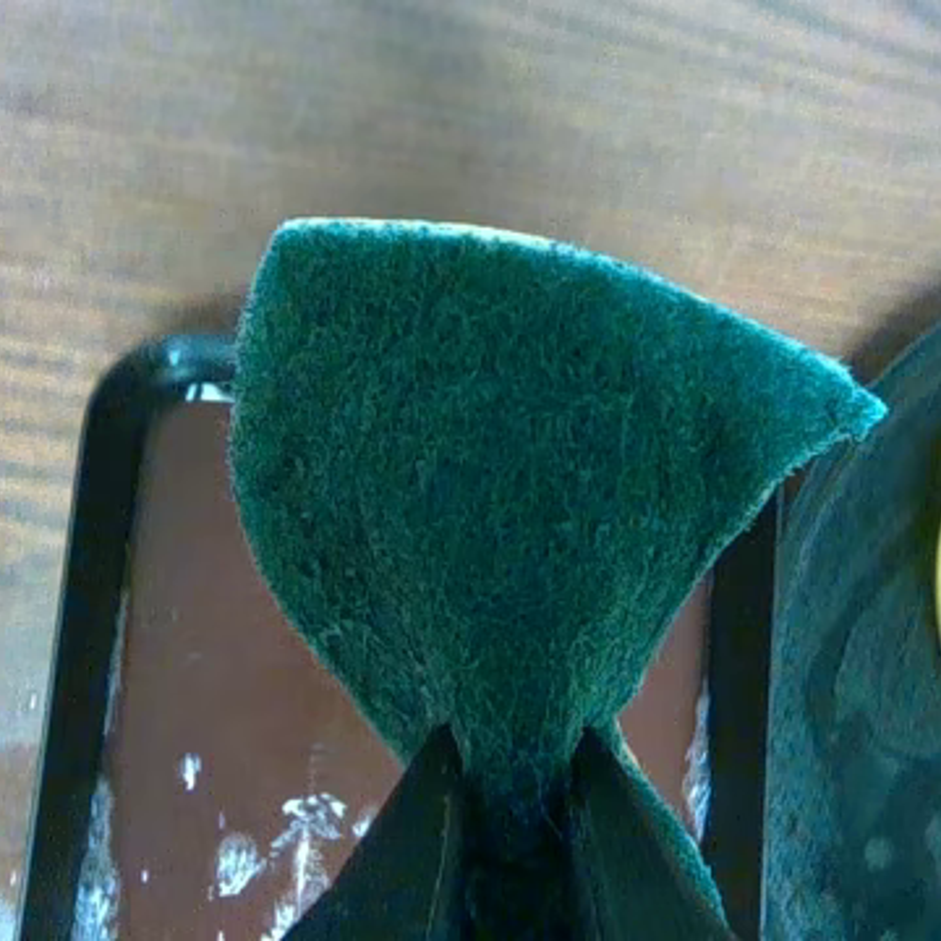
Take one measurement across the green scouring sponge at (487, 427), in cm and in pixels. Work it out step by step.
True size ≈ 5.5 cm
Edge pixels: (302, 637), (630, 267)
Apparent size = sqrt((630 - 302)^2 + (637 - 267)^2) = 494 px
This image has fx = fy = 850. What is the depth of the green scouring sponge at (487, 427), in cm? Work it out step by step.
Distance from the camera = focal length * true size / apparent size = 850 * 5.5 / 494 = 9.5 cm
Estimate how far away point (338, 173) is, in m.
0.271
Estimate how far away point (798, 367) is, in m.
0.090
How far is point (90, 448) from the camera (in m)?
0.208
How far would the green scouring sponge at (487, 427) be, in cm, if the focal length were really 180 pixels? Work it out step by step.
Distance from the camera = focal length * true size / apparent size = 180 * 5.5 / 494 = 2.0 cm
